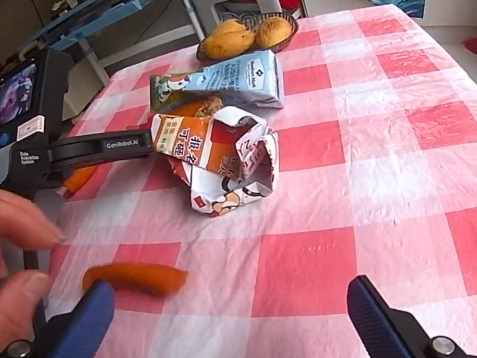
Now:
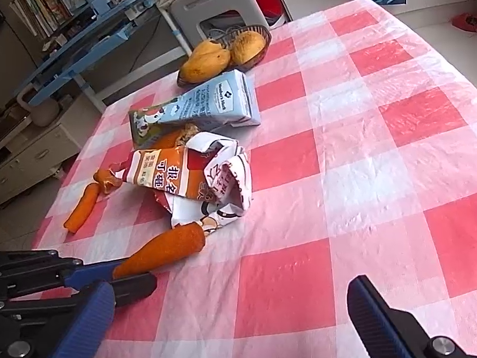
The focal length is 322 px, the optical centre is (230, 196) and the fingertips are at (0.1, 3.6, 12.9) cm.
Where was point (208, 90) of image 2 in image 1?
[238, 66]
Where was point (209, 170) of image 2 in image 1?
[240, 144]
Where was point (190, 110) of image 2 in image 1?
[217, 82]
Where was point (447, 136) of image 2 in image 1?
[469, 148]
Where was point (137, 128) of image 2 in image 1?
[157, 93]
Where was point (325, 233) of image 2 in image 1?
[350, 221]
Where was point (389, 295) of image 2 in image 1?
[412, 287]
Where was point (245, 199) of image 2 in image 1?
[274, 178]
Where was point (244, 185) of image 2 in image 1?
[275, 164]
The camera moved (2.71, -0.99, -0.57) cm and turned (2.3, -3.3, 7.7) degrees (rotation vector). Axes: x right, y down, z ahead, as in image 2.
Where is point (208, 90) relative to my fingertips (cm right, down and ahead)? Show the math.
Match in image 1: (238, 66)
Lens distortion: small
With the camera's turn undone = (238, 66) rotated by (-2.3, 3.3, -7.7) degrees = (240, 79)
Shift in x = 240 − 208 = 32 px
Pixels from centre = 240 − 230 = 10 px
Depth = (focal length × move right − pixels from centre × move ahead) ÷ shift = (322 × 2.71 − 10 × (-0.57)) ÷ 32 = (872.62 − (-5.7)) ÷ 32 = 878.32 ÷ 32 = 27.4 cm
Right of the camera ≈ -2.0 cm
Down from the camera ≈ -9.4 cm
From the fingertips = (right, down, depth) − fingertips = (-2.0, -9.4, 27.4) − (0.1, 3.6, 12.9) = (-2.1, -13.0, 14.5) cm
Between the fingers? no
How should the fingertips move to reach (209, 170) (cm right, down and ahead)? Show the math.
Match in image 1: (240, 144)
Lens distortion: small
With the camera's turn undone = (240, 144) rotated by (-2.3, 3.3, -7.7) degrees = (252, 155)
Shift in x = 252 − 209 = 43 px
Pixels from centre = 252 − 230 = 22 px
Depth = (focal length × move right − pixels from centre × move ahead) ÷ shift = (322 × 2.71 − 22 × (-0.57)) ÷ 43 = (872.62 − (-12.54)) ÷ 43 = 885.16 ÷ 43 = 20.6 cm
Right of the camera = (x − centre x) × depth ÷ focal length = (209 − 230) × 20.6 ÷ 322 = -1.3 cm
Down from the camera = (y − centre y) × depth ÷ focal length = (170 − 196) × 20.6 ÷ 322 = -1.7 cm
From the fingertips = (right, down, depth) − fingertips = (-1.3, -1.7, 20.6) − (0.1, 3.6, 12.9) = (-1.4, -5.3, 7.7) cm
Between the fingers? no
